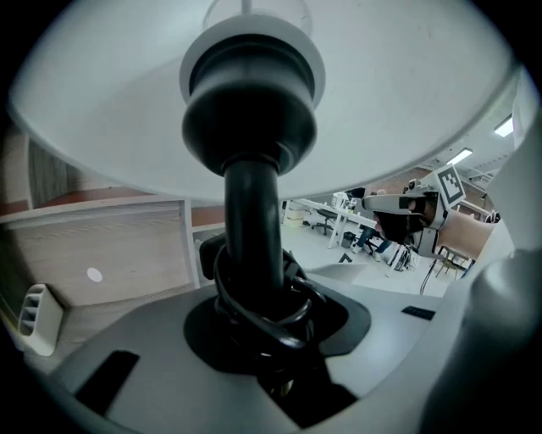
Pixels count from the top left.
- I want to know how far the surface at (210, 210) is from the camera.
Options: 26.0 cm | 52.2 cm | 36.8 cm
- 36.8 cm
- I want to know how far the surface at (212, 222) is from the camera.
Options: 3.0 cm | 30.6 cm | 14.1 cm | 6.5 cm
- 30.6 cm
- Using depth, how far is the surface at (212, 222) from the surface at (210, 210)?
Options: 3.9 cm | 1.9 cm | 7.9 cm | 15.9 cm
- 7.9 cm
